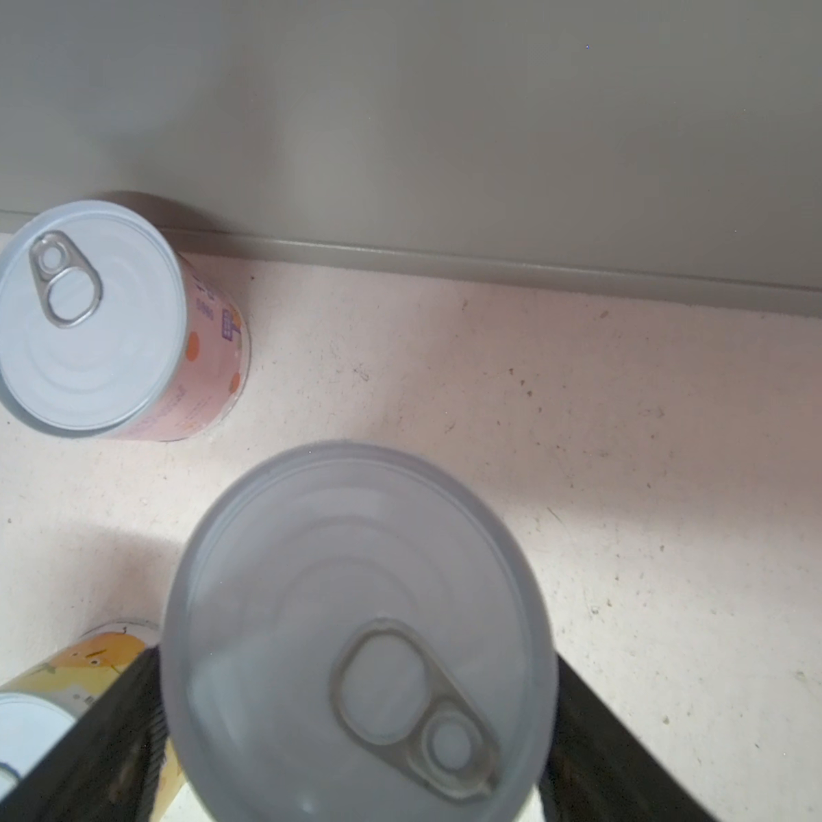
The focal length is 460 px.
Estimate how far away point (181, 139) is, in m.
0.131
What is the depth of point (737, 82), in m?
0.086
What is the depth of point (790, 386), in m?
0.180
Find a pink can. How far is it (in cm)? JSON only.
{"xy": [116, 344], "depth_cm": 15.2}
